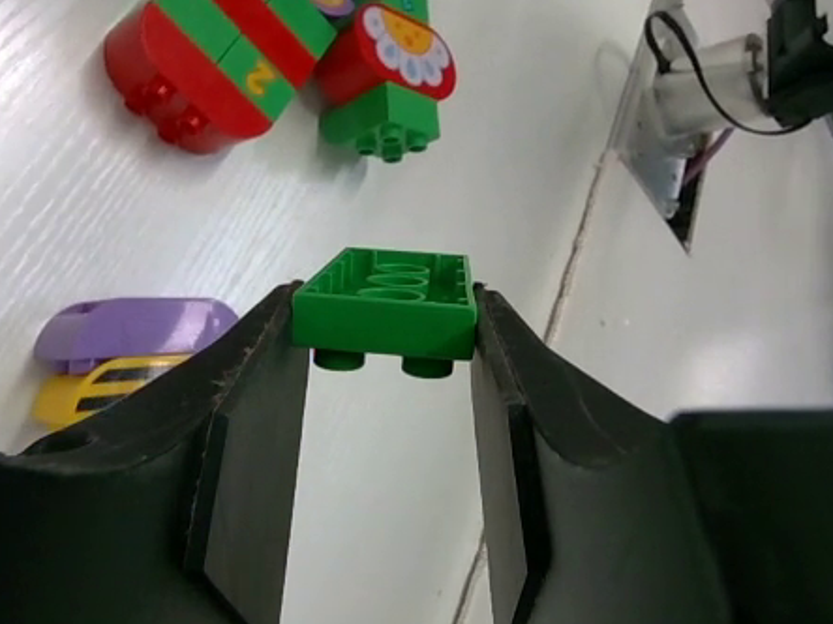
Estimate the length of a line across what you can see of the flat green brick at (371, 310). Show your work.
Real size: about 3.2 cm
Opposite edges: (293, 305), (476, 317)
Apparent size = sqrt((476 - 293)^2 + (317 - 305)^2) = 183 px
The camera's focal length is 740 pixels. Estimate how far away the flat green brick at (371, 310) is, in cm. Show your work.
Depth = focal length * real size / apparent size = 740 * 3.2 / 183 = 12.9 cm
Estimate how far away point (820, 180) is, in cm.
88.3
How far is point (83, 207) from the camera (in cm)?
26.0
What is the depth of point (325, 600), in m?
0.308
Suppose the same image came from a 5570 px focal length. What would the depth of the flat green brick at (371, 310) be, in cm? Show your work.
Depth = focal length * real size / apparent size = 5570 * 3.2 / 183 = 97.4 cm
